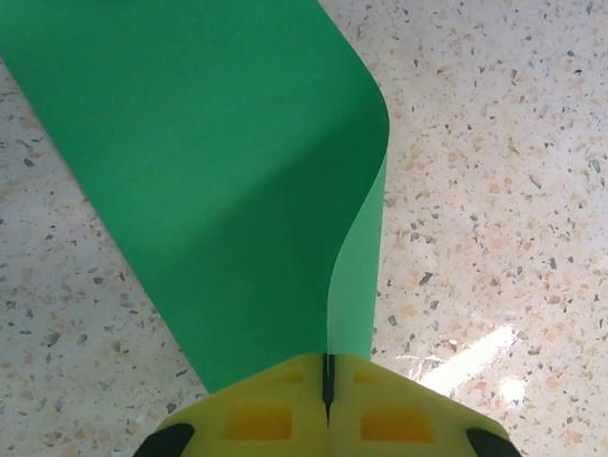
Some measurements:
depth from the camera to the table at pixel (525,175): 6.0 in
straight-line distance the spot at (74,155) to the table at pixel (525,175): 5.9 in
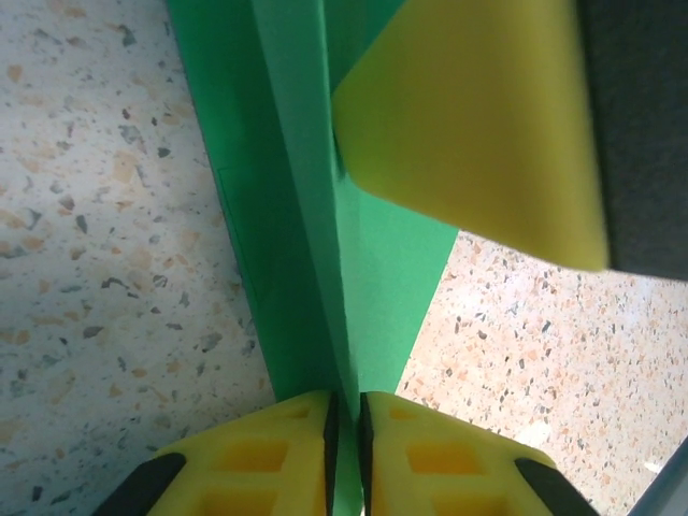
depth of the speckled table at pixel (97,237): 2.9 in
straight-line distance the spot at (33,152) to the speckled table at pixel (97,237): 0.6 in
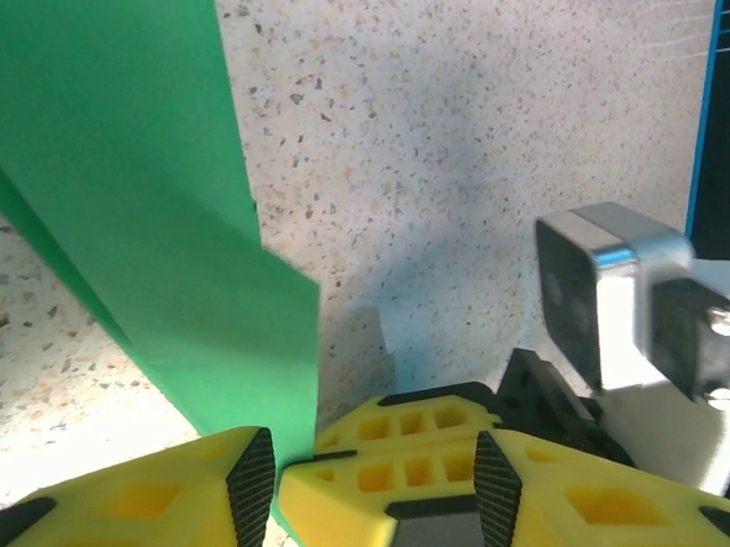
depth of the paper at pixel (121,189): 4.4 in
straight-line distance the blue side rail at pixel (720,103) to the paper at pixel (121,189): 23.9 in
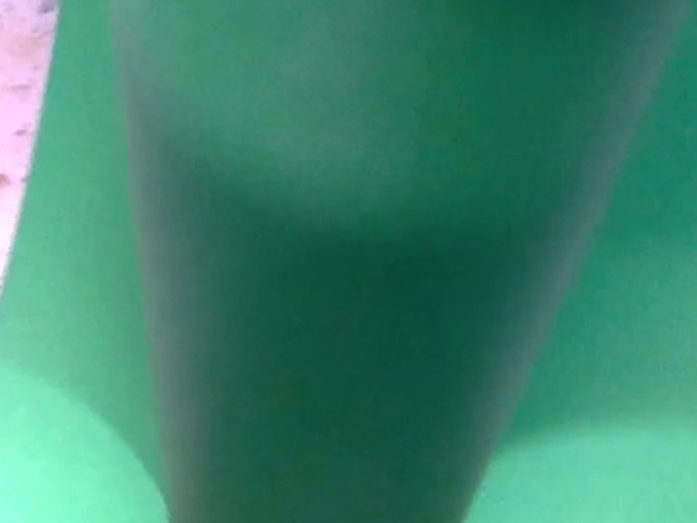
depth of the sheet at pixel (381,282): 1.8 in
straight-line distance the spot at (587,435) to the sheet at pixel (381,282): 3.0 in
